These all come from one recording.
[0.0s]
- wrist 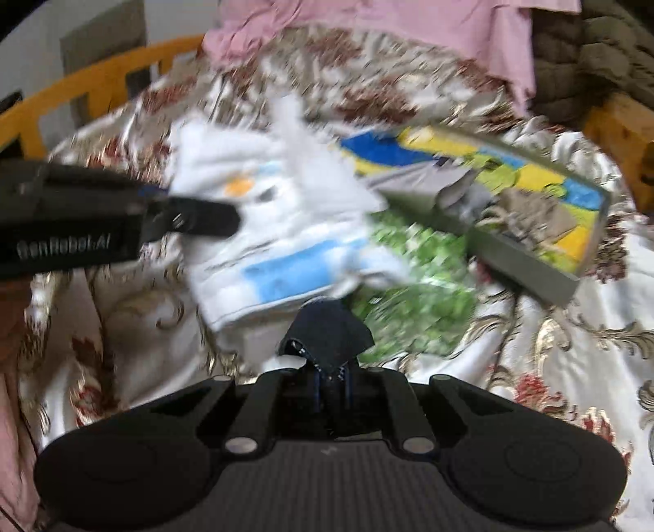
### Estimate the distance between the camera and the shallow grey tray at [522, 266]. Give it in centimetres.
22.7 cm.

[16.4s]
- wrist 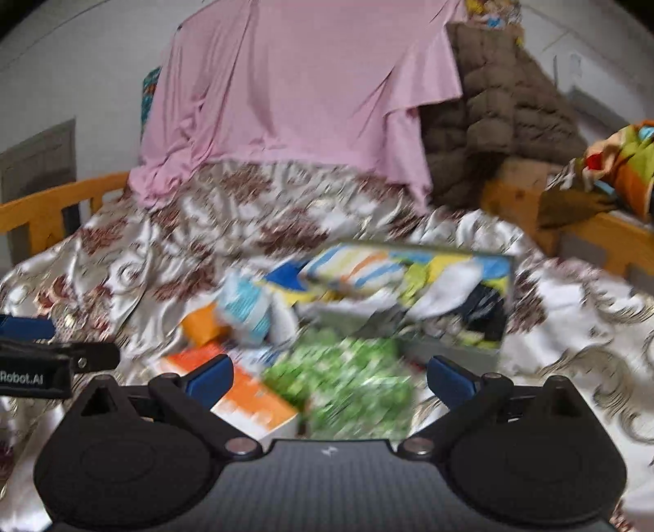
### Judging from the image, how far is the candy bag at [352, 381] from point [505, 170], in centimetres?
72.5 cm.

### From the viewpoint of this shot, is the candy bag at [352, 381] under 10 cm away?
No.

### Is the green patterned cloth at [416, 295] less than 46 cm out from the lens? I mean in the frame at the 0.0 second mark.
Yes.

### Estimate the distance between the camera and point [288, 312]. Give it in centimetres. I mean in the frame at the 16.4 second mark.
32.7 cm.

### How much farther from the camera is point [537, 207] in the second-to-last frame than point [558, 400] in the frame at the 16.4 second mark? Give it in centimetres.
17.3 cm.

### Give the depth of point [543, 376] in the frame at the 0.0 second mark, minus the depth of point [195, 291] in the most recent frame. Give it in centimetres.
-25.5 cm.

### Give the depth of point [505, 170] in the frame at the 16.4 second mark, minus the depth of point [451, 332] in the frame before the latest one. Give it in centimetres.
45.6 cm.

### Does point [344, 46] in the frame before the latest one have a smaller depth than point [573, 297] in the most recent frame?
No.

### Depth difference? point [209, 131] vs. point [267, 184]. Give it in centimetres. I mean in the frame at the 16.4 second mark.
21.1 cm.

